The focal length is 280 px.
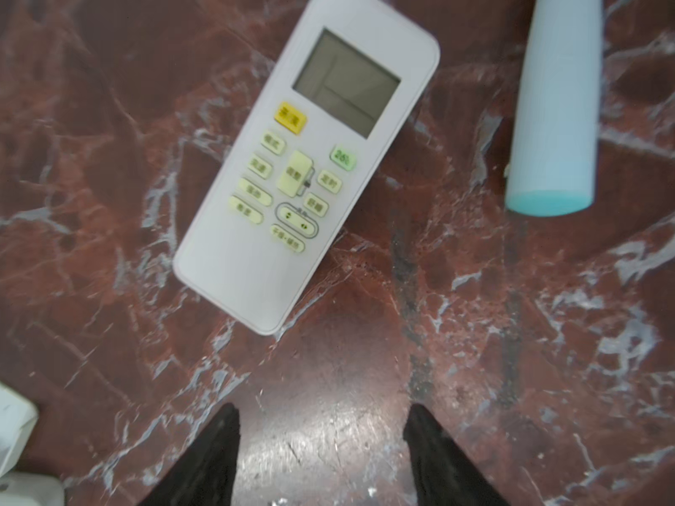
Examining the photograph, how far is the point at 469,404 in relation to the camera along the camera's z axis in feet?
0.467

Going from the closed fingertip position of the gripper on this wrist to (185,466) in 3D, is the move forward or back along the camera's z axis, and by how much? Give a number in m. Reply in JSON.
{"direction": "back", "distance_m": 0.027}

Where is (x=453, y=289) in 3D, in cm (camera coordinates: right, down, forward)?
(5.4, 1.6, 13.8)

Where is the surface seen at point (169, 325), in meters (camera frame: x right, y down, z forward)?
(-0.085, 0.034, 0.138)

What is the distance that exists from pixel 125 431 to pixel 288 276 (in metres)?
0.123

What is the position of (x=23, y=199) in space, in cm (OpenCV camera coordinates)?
(-15.7, -2.5, 13.3)

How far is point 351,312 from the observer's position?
138 millimetres

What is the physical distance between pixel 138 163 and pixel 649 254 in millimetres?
239

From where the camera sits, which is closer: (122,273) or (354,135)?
(354,135)

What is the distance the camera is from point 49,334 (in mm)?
138

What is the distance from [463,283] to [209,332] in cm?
12.6

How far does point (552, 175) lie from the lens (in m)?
0.102

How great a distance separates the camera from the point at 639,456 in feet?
0.475

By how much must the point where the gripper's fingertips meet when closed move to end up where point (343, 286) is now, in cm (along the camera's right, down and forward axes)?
(1.0, -3.6, 4.4)

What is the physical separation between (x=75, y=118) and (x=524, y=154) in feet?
0.646

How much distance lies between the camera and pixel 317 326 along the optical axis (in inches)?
5.47

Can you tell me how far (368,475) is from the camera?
5.71 inches

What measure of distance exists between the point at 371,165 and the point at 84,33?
14.7 centimetres

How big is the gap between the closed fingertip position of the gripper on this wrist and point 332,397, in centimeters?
5.1

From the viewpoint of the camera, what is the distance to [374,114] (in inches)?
4.53

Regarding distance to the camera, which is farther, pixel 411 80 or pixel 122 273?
pixel 122 273

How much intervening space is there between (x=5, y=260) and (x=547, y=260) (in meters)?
0.266

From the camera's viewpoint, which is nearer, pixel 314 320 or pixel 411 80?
pixel 411 80

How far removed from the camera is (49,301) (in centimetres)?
13.7

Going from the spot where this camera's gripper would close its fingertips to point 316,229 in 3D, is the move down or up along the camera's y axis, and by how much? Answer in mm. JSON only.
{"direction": "up", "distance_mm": 60}
